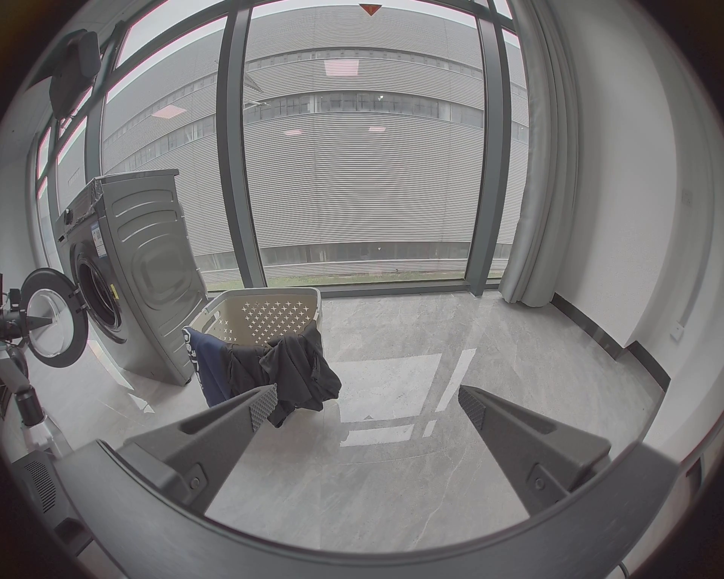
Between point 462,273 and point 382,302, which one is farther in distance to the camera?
point 462,273

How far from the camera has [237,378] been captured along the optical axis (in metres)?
0.406

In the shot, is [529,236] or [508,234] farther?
[508,234]

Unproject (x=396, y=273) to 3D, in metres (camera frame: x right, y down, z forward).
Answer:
(0.232, -0.112, 1.319)

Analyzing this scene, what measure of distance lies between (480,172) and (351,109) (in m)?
0.864

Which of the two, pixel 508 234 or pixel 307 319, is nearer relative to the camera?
pixel 307 319

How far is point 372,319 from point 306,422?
2.047 feet

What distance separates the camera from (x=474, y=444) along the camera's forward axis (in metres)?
0.461

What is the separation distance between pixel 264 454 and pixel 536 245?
1.616 meters

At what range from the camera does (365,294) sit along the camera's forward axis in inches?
50.33

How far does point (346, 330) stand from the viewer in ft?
3.220

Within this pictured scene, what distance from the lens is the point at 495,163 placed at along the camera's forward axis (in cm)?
88.1

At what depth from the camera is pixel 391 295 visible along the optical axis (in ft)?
4.223

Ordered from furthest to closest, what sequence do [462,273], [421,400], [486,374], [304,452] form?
[462,273], [486,374], [421,400], [304,452]

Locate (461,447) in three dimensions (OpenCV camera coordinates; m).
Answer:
(0.305, 0.489, 0.461)

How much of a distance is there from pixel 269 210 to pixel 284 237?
7.30 inches

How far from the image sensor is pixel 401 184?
1.040 metres

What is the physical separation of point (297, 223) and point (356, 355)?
2.679ft

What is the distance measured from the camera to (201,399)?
0.578 meters

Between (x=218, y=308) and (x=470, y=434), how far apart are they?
941mm

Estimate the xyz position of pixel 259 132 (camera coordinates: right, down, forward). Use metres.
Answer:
(-0.565, -0.866, 0.819)

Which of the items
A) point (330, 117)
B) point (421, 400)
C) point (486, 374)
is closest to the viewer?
point (421, 400)

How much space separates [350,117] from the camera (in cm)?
83.5
